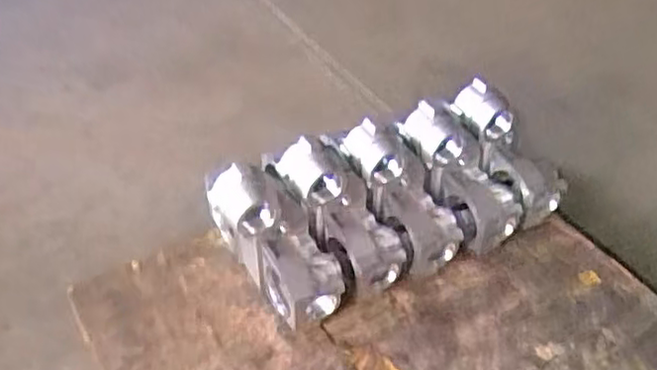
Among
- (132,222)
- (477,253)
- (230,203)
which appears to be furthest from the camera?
(132,222)

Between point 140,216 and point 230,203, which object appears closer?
point 230,203

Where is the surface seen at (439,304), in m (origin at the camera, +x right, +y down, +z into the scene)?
(0.268, 0.287, 1.667)

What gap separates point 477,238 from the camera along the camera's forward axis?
178.7 centimetres

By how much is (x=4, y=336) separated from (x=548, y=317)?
1.345 metres

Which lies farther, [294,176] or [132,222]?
[132,222]

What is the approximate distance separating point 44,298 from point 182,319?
0.455 m

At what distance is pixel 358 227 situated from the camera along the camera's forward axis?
1.661m

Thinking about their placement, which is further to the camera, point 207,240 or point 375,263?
point 207,240

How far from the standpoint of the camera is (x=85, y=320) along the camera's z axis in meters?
1.668

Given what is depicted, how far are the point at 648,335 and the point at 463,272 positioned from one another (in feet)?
1.495

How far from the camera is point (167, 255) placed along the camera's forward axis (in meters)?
1.811

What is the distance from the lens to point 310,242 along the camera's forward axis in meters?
1.657

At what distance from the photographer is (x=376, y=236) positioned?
1.670 metres

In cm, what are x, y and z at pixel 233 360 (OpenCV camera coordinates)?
(-21.5, 39.5, 156.0)

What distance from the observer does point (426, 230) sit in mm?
1708

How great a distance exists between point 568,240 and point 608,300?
0.642 feet

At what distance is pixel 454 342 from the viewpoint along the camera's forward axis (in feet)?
5.201

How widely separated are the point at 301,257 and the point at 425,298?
13.58 inches

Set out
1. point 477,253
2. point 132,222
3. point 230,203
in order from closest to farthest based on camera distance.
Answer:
point 230,203, point 477,253, point 132,222

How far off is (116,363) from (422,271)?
745 mm

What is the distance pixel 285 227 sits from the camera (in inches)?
61.90

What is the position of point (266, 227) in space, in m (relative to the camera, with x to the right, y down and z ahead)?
(-0.139, 0.094, 1.553)
